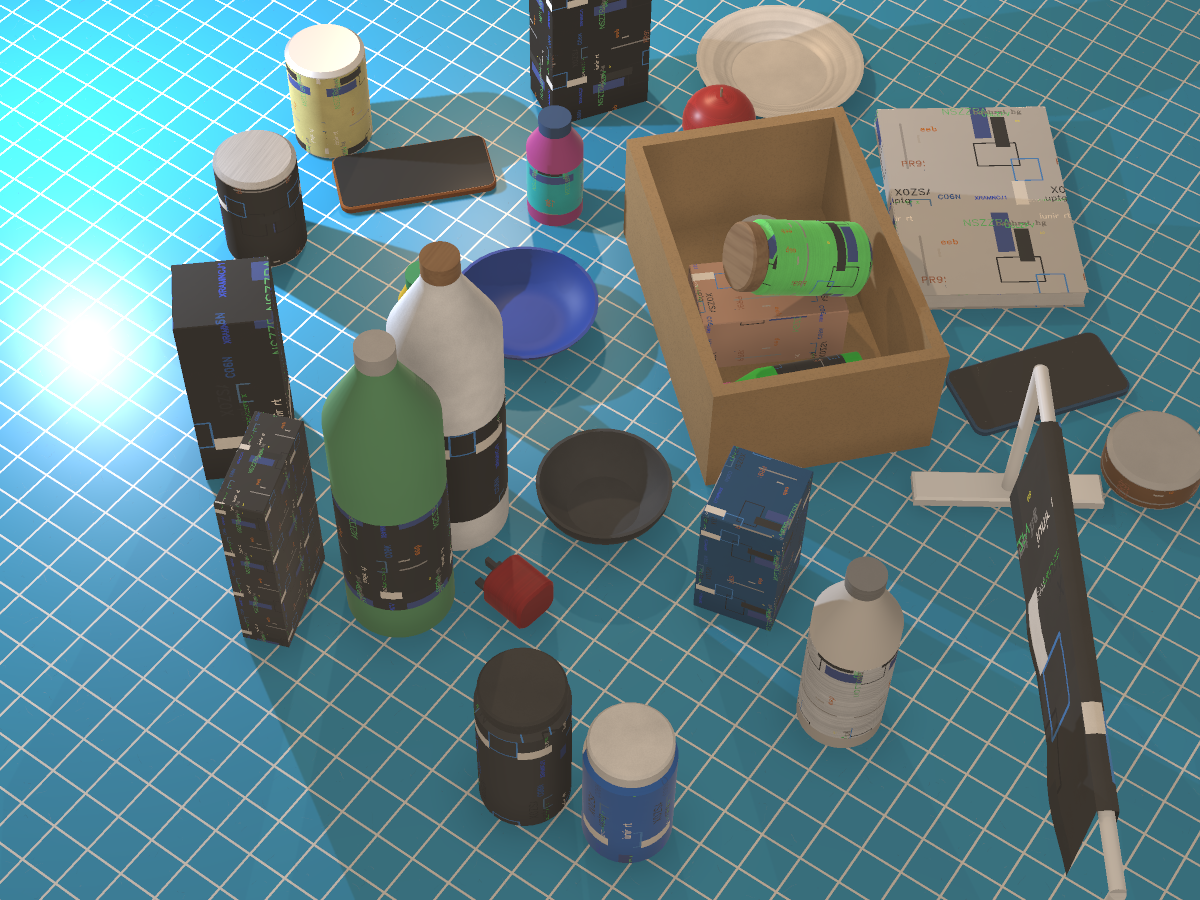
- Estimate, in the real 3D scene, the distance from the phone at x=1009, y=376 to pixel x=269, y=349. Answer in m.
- Around 0.65 m.
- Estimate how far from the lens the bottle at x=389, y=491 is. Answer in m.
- Roughly 1.54 m.
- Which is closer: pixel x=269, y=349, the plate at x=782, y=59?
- Pretty sure it's pixel x=269, y=349.
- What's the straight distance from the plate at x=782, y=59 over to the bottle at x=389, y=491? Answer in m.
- They're about 0.78 m apart.
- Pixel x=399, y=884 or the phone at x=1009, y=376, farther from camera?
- The phone at x=1009, y=376 sits farther back.
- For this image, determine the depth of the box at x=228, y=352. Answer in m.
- The depth is 1.66 m.
